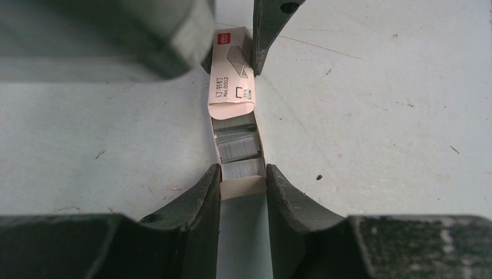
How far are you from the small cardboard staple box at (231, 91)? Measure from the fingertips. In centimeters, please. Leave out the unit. 4.8
